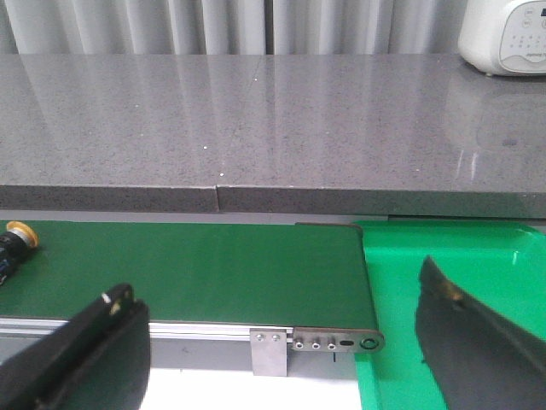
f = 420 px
1. Distance from camera: which is greater, the spot at column 233, row 336 or the spot at column 98, row 228?
spot at column 98, row 228
2. camera distance: the green tray located at column 461, row 255 less than the white appliance located at column 507, row 35?
yes
3. Need depth of the spot at column 375, row 240 from the camera. I need it in inches. Leave out the unit.
22.2
4. For the log: distance between the white appliance located at column 507, row 35 and the green tray located at column 461, row 255? I need it in inches. Leave out the unit.
19.0
5. Estimate the true distance between the spot at column 122, row 366 and the spot at column 153, row 354. I need it in inches. Leave out the unit.
14.7
6. The spot at column 122, row 366 — depth? I need it in inches. Leave out the unit.
4.0
7. From where this photo was taken, how far away is the spot at column 153, row 354? I need it in inches. Leave out the unit.
17.3
8. Along the viewing direction, how far away is the spot at column 204, row 172? I need it in inches. Leave out the unit.
22.4
